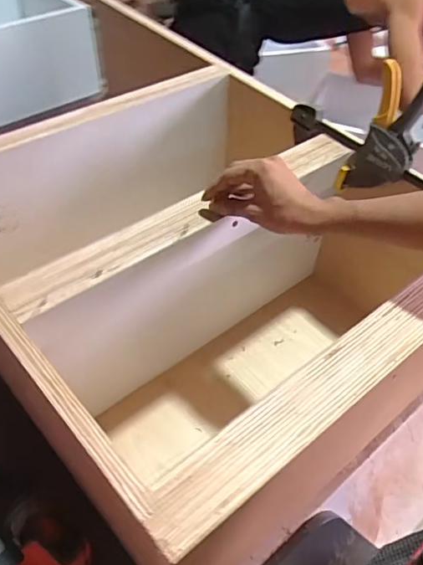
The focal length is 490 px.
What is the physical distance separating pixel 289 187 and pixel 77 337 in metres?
0.33

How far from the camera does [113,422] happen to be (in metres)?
0.72

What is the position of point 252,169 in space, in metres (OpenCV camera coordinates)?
(0.047, -0.124, 0.566)

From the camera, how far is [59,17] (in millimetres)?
1341

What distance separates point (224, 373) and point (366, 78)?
1.26 m

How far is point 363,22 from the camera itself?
4.406ft

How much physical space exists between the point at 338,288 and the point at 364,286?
0.05m

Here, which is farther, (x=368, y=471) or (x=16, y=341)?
(x=368, y=471)

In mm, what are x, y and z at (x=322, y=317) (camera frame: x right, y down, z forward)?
(222, 73, 971)

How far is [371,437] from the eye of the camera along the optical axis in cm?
76.6

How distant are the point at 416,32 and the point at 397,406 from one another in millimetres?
1031

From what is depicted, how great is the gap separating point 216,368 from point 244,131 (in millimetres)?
409

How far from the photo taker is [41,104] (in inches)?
65.05

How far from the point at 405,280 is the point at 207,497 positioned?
2.305 ft

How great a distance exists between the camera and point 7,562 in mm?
562

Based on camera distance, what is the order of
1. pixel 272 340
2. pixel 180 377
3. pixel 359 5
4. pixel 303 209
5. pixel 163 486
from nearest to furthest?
pixel 163 486 → pixel 303 209 → pixel 180 377 → pixel 272 340 → pixel 359 5

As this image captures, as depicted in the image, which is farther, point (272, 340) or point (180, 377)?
point (272, 340)

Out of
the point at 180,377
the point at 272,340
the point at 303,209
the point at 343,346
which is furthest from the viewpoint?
the point at 272,340

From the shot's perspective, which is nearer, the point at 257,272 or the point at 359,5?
the point at 257,272

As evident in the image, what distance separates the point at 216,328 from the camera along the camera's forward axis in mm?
860

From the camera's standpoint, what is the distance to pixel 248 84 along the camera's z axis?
0.86 meters

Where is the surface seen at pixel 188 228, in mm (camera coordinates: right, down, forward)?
(-27, -63, 610)

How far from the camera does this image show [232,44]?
1.33 meters
